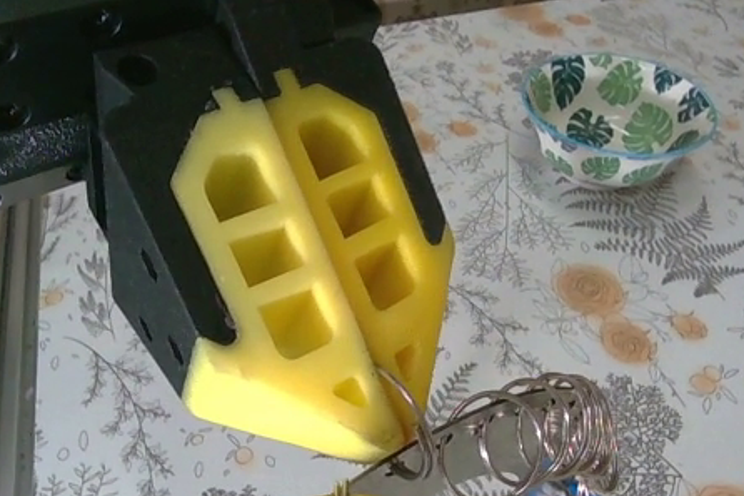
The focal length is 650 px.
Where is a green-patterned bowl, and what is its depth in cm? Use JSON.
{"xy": [616, 117], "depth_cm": 47.6}
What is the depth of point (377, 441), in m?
0.108
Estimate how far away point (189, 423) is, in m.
0.335
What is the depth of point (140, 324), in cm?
12.6
